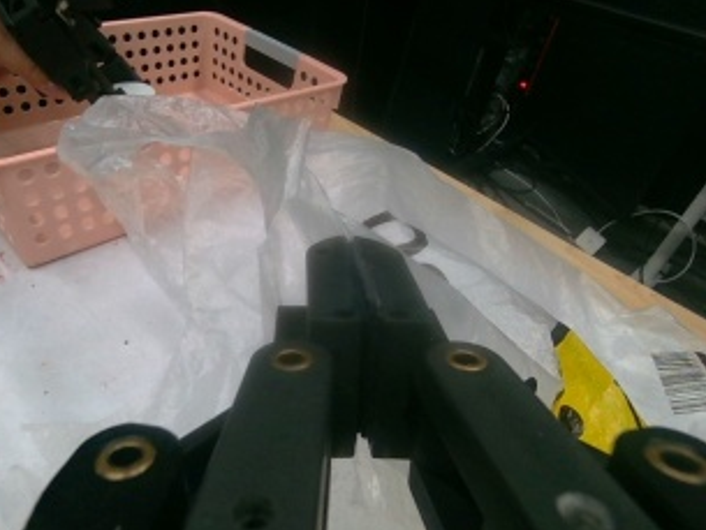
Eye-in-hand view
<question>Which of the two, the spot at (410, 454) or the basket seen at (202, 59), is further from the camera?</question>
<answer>basket seen at (202, 59)</answer>
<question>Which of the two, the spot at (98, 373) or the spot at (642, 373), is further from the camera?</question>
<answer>spot at (642, 373)</answer>
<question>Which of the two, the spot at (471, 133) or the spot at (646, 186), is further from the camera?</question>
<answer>spot at (471, 133)</answer>
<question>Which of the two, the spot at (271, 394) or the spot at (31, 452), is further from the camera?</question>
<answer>spot at (31, 452)</answer>
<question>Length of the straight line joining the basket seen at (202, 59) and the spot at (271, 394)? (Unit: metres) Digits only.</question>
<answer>0.549</answer>
